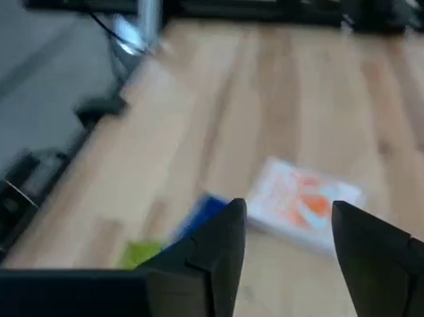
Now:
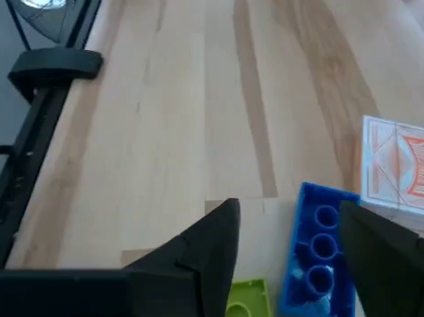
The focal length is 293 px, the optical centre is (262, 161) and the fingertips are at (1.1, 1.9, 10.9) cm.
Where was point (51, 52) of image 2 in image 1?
[100, 97]
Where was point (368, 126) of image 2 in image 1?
[270, 164]
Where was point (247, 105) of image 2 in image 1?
[205, 142]
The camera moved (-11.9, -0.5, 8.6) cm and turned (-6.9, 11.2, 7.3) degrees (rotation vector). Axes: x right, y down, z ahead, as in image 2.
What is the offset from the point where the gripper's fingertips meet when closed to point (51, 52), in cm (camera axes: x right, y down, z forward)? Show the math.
In image 1: (100, 97)
Lens distortion: small
Without the rotation = (100, 97) rotated by (6.9, -11.2, -7.3) degrees = (-4, 76)
Parallax in x = -4 − 51 = -55 px
Pixels from centre = -4 − 262 = -266 px
Depth = (focal length × move right − pixels from centre × move ahead) / parallax = (293 × (-11.9) − (-266) × 8.6) / (-55) = (-3486.7 − (-2287.6)) / (-55) = -1199.1 / (-55) = 21.8 cm
Right of the camera ≈ -15.9 cm
Down from the camera ≈ -8.3 cm
Offset = (right, down, depth) − fingertips = (-15.9, -8.3, 21.8) − (1.1, 1.9, 10.9) = (-17.0, -10.2, 10.9) cm
Between the fingers? no
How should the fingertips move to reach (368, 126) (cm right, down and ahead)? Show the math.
In image 1: (270, 164)
Lens distortion: small
Without the rotation = (270, 164) rotated by (6.9, -11.2, -7.3) degrees = (210, 131)
Parallax in x = 210 − 368 = -158 px
Pixels from centre = 210 − 262 = -52 px
Depth = (focal length × move right − pixels from centre × move ahead) / parallax = (293 × (-11.9) − (-52) × 8.6) / (-158) = (-3486.7 − (-447.2)) / (-158) = -3039.5 / (-158) = 19.2 cm
Right of the camera = (x − centre x) × depth / focal length = (368 − 262) × 19.2 / 293 = 6.9 cm
Down from the camera = (y − centre y) × depth / focal length = (126 − 161) × 19.2 / 293 = -2.3 cm
Offset = (right, down, depth) − fingertips = (6.9, -2.3, 19.2) − (1.1, 1.9, 10.9) = (5.8, -4.2, 8.3) cm
Between the fingers? no
